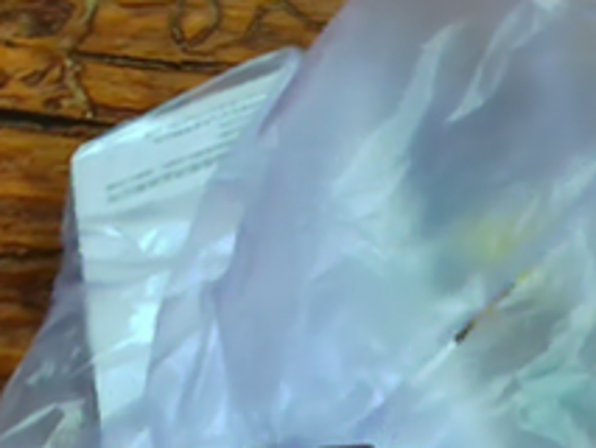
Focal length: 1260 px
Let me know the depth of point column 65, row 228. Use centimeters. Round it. Roughly 43 centimeters
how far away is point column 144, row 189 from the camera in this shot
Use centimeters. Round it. Roughly 41 centimeters
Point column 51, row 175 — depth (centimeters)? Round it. Roughly 44 centimeters
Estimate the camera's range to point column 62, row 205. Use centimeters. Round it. Roughly 44 centimeters
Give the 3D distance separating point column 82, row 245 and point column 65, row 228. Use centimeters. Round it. Roughly 3 centimeters
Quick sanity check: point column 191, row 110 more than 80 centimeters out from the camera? No
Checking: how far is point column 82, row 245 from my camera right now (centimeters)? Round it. Roughly 40 centimeters
